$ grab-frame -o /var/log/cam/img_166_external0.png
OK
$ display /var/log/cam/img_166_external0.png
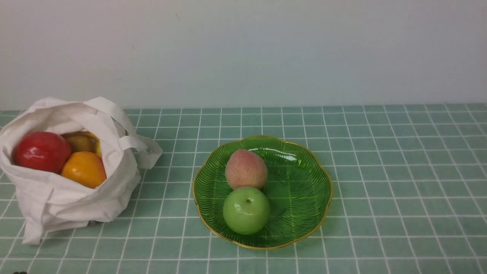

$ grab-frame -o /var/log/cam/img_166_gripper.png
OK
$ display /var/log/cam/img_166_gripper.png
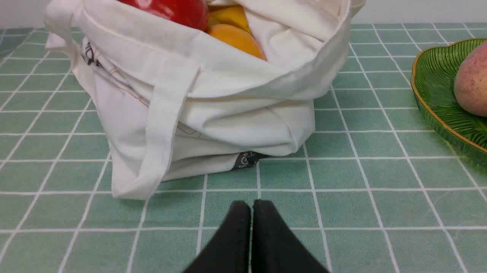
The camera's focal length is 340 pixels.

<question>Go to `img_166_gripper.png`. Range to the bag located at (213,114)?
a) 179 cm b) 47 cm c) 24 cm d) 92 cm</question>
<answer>c</answer>
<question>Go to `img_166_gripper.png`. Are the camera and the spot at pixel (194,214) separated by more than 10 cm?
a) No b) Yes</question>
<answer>b</answer>
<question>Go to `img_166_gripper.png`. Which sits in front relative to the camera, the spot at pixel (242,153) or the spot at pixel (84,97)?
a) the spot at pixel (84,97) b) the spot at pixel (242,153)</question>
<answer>b</answer>
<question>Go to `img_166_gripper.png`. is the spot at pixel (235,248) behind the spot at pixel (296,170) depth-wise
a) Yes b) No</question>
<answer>b</answer>
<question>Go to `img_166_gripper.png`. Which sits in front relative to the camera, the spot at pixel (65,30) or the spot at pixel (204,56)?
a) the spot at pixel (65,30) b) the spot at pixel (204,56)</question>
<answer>b</answer>
